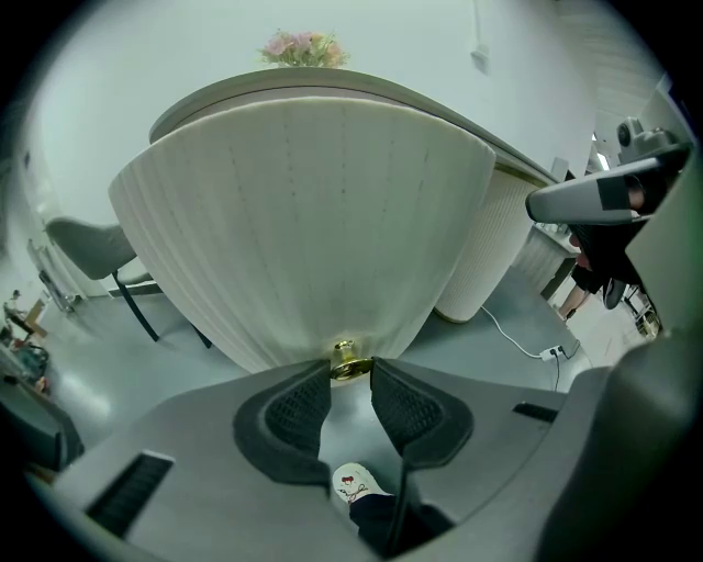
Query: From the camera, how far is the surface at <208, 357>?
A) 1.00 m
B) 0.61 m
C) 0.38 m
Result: B)
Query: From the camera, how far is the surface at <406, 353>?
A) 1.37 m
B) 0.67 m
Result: B)
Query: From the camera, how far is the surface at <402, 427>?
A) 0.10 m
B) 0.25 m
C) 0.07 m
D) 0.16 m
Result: C)
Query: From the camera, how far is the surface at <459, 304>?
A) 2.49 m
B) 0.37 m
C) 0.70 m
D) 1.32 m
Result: C)
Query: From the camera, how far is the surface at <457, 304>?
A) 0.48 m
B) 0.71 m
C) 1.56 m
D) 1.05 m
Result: B)
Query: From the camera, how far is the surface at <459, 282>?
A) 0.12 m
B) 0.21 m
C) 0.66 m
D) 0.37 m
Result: C)
